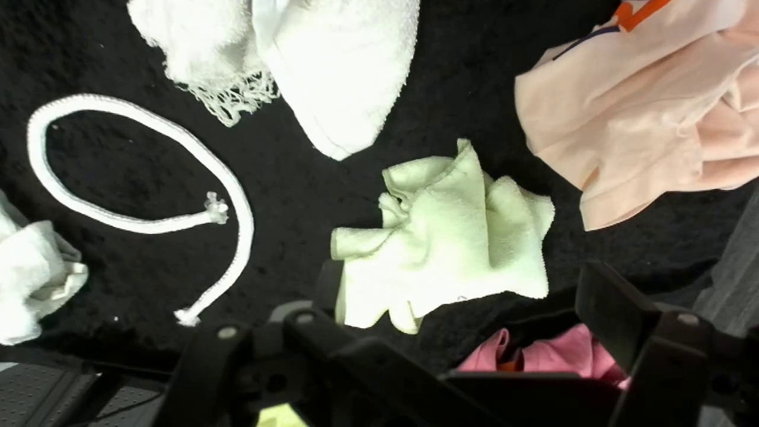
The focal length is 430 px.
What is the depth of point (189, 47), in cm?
31.7
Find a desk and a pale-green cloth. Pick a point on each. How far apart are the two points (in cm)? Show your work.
Desk: at (290, 196), depth ~ 41.8 cm
Pale-green cloth: at (450, 237), depth ~ 32.9 cm
Gap in the image plane ~ 14.4 cm
Depth gap = 41.8 - 32.9 = 8.9 cm
Straight-line distance = sqrt(gap in the image plane**2 + depth gap**2) = sqrt(14.4**2 + 8.9**2) = 16.9 cm
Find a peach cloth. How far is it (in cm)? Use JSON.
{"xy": [646, 130], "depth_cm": 27.1}
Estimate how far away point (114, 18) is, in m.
0.369
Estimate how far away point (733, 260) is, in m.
0.387
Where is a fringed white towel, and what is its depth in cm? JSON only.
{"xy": [356, 77], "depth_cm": 31.8}
